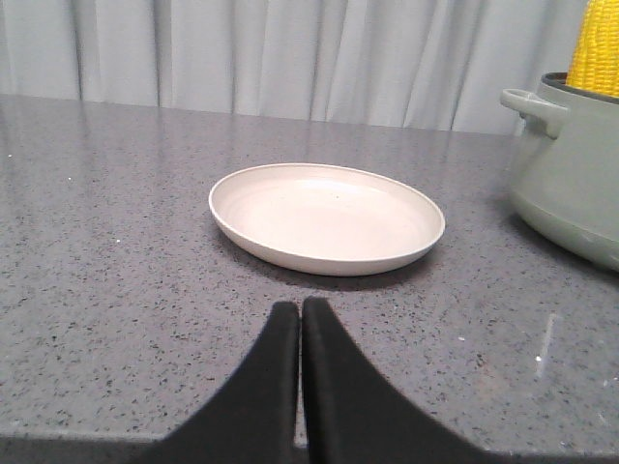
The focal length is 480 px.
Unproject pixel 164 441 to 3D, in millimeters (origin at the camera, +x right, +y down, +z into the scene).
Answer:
(-17, 30, 63)

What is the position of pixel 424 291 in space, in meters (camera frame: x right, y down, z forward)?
(0.091, 0.057, 0.346)

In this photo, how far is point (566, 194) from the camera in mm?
384

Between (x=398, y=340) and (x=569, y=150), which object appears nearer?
(x=398, y=340)

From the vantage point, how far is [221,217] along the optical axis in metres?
0.390

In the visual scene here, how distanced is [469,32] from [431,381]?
2.190 ft

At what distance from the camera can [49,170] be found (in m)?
0.498

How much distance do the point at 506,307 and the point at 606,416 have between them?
0.096 metres

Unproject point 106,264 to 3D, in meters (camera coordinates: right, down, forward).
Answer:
(-0.137, 0.037, 0.343)

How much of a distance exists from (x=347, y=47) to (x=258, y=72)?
149mm

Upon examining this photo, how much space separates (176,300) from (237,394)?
0.247 meters

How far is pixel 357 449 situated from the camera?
0.060 m

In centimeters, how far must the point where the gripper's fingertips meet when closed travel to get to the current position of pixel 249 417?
5.2

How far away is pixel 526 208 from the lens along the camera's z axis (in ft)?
1.396

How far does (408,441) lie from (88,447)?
202mm

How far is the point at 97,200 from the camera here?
17.36 inches

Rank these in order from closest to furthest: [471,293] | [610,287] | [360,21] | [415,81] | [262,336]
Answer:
1. [262,336]
2. [471,293]
3. [610,287]
4. [360,21]
5. [415,81]

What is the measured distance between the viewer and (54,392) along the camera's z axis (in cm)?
23.5

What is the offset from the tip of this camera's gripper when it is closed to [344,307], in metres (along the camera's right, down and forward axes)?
(0.031, 0.033, 0.197)

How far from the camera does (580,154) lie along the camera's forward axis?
371 mm

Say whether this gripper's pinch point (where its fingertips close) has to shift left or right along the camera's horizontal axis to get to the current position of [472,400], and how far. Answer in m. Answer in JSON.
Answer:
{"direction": "right", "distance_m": 0.092}

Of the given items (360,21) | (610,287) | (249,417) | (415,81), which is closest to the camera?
(249,417)

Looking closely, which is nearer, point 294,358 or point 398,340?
point 294,358

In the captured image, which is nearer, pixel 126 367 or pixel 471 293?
pixel 126 367

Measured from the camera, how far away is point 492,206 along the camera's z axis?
0.511 m

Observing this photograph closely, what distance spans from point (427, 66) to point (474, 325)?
22.02 inches

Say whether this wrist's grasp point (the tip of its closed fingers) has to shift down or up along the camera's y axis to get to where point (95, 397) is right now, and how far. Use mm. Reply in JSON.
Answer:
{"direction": "down", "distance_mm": 60}
